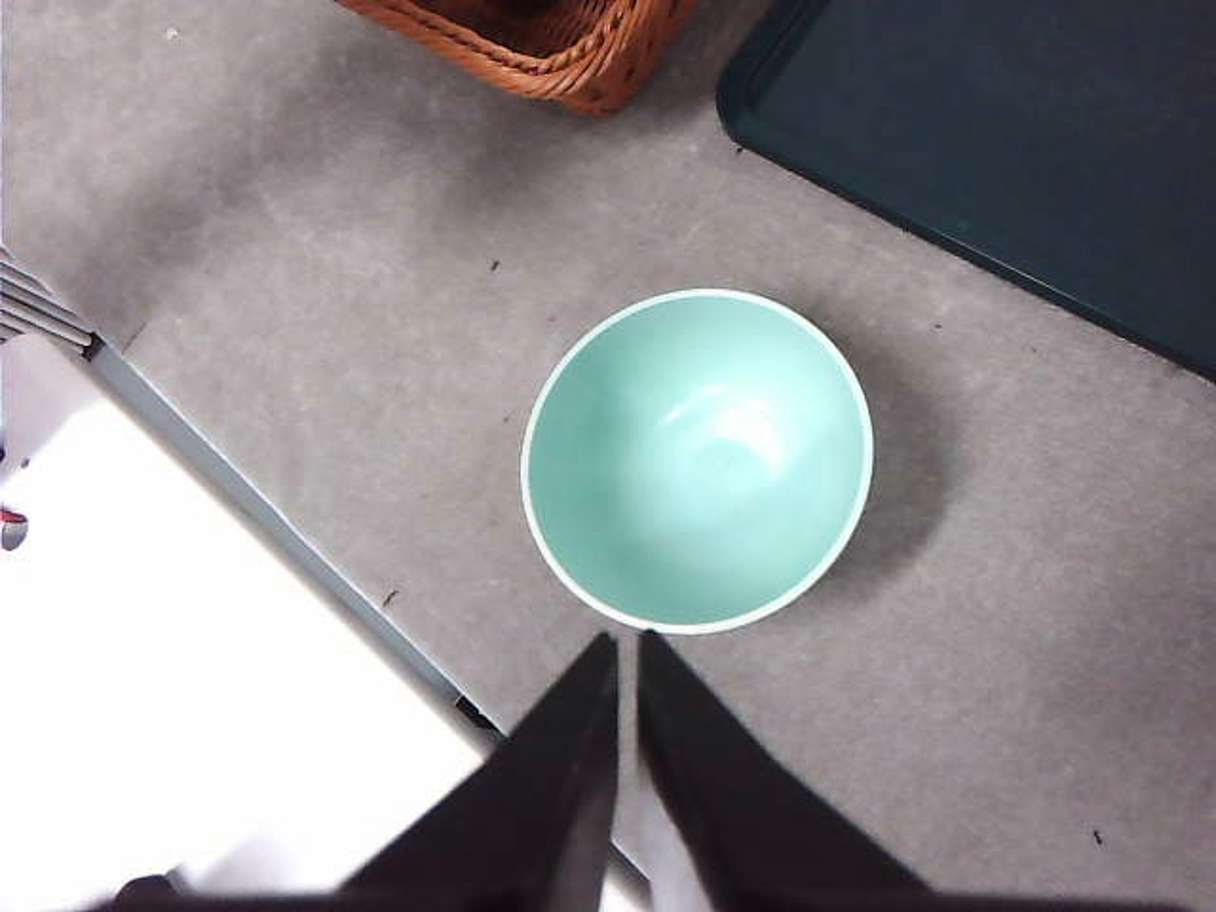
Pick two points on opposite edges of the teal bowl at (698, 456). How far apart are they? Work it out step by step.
Actual span ≈ 11.4 cm
Opposite edges: (523, 450), (871, 473)
Span in the image = √((871 - 523)² + (473 - 450)²) = 349 px
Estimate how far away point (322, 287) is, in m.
0.43
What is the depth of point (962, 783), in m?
0.28
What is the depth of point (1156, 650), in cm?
27.6
